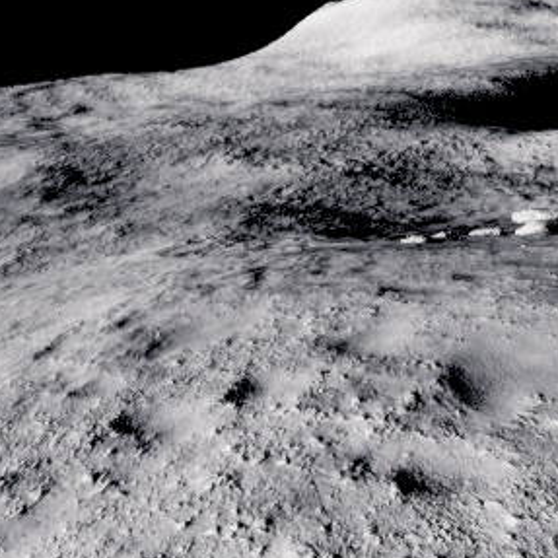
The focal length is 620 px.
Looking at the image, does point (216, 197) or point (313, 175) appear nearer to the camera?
point (216, 197)

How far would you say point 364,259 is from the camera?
11.9 m

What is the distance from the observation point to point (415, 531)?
11.0 feet

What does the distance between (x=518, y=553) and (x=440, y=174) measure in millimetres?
46116

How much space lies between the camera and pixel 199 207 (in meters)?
41.7

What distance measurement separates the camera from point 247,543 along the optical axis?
3.58 m

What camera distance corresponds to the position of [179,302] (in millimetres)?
10092

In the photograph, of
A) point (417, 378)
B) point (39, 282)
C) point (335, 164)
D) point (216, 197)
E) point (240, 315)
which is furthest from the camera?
point (335, 164)

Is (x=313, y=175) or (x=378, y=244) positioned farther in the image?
(x=313, y=175)

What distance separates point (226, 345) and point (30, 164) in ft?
234

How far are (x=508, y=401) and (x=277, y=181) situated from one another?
46.0m

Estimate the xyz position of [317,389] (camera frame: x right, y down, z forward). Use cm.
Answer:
(32, 88, 546)

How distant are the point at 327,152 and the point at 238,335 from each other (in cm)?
5506

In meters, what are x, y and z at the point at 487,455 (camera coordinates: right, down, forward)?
(1.21, 0.99, 3.88)

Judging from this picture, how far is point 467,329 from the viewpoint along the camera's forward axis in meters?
6.18

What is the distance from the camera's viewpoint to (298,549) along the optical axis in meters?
3.44

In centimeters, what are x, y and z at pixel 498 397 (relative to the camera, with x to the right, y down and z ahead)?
(154, 79, 461)

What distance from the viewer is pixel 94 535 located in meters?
4.01

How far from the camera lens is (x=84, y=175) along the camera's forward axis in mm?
61913

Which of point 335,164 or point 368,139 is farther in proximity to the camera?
point 368,139

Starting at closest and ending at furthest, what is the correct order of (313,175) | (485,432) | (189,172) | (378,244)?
(485,432) < (378,244) < (313,175) < (189,172)

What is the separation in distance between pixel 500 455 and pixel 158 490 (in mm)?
2177

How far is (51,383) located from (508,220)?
70.4 feet
